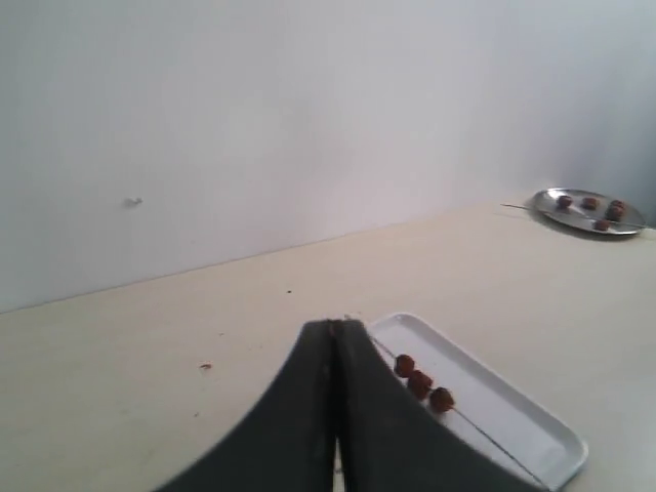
distance from camera to the round silver plate at (540, 205) (centimetres)? Just the number. Answer: 99.9
Next, the distance between the spot at (519, 268) and the round silver plate at (540, 205). Measure in centimetres. Just the number. Answer: 26.3
Which sits in front relative to the camera, the spot at (258, 270) or the thin rod at (516, 207)? Answer: spot at (258, 270)
How much further from the lens than the spot at (115, 323) is the spot at (580, 174) (centimetres)? Just the number. Answer: 49.2
The spot at (78, 412) vs the spot at (488, 318): is the first one farther from the camera? Answer: nope
Need depth of the spot at (519, 268) from the camera. Measure in centimetres. Just the number. Answer: 79.0
How far is the spot at (255, 185) from where the picture was taken (centimetres)? Just the number. Answer: 72.5
